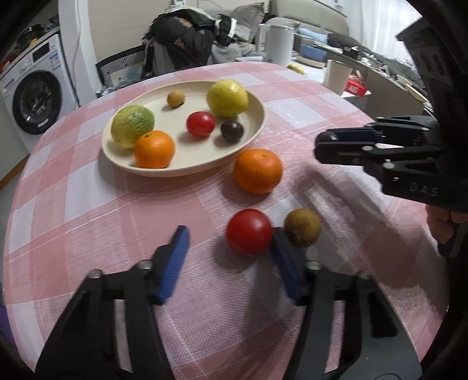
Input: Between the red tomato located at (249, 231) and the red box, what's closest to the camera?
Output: Should be the red tomato.
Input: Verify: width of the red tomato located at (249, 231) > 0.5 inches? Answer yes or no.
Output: yes
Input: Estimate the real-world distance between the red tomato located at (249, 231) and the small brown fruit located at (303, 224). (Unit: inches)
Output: Estimated: 1.4 inches.
